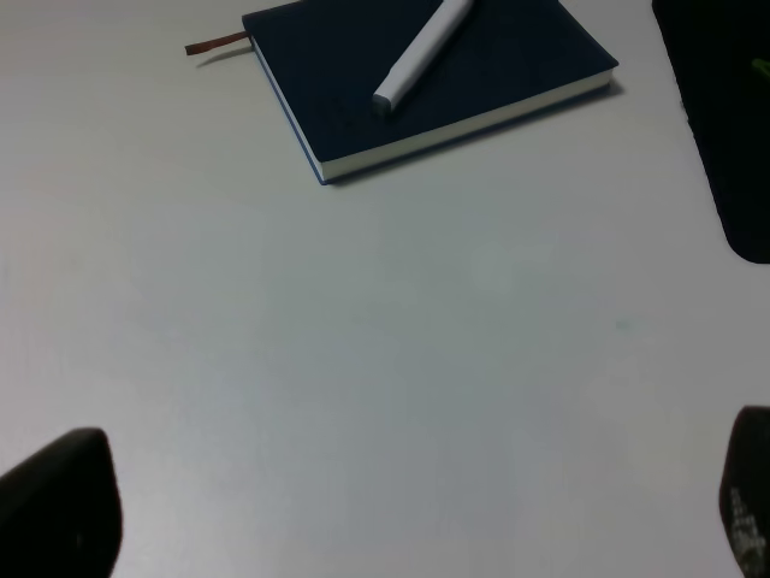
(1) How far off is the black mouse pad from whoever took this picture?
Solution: It's roughly 52.2cm from the lens.
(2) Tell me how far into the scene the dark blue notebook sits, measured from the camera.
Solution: The camera is 49.6cm from the dark blue notebook.
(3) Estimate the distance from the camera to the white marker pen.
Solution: 50.3cm or so.
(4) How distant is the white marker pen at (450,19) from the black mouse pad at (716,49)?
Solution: Roughly 19.1cm in a straight line.
